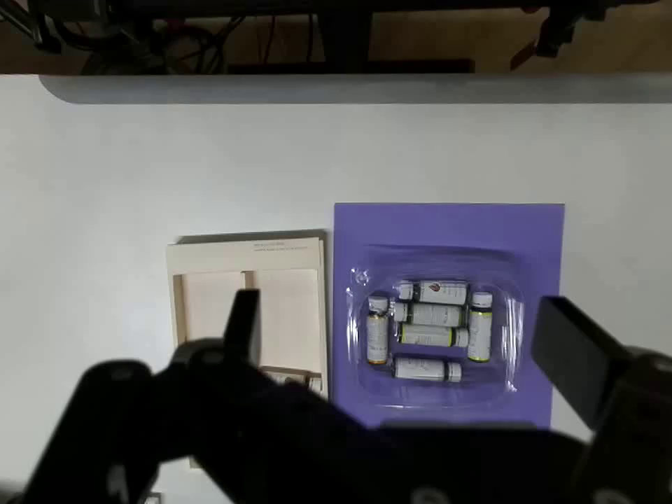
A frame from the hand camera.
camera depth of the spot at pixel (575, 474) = 3.1 inches.
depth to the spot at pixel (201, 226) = 24.2 inches.
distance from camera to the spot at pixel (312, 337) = 24.6 inches.
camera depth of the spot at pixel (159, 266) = 24.5 inches.
